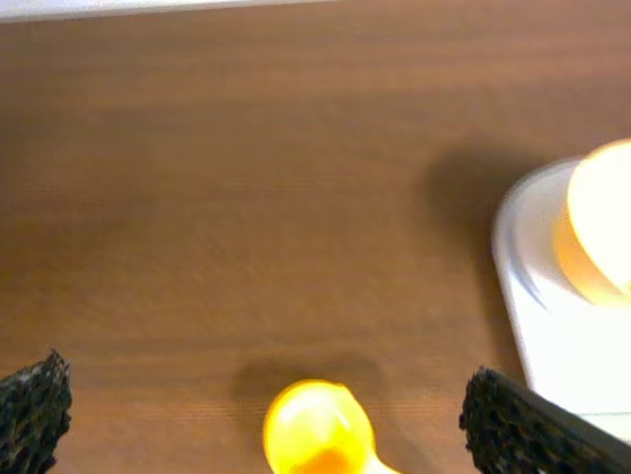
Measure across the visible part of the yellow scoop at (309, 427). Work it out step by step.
Physical span ~ 6.6 cm
Opposite edges: (264, 427), (371, 427)
Span in pixels = 371 - 264 = 107 px
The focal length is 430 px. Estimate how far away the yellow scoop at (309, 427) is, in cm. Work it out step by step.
Distance from the camera = focal length * physical span / span in pixels = 430 * 6.6 / 107 = 26.5 cm
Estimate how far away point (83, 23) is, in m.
0.484
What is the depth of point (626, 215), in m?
0.300
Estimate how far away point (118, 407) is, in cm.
30.2
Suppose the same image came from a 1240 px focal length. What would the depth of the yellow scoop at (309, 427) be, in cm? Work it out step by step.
Distance from the camera = focal length * physical span / span in pixels = 1240 * 6.6 / 107 = 76.5 cm
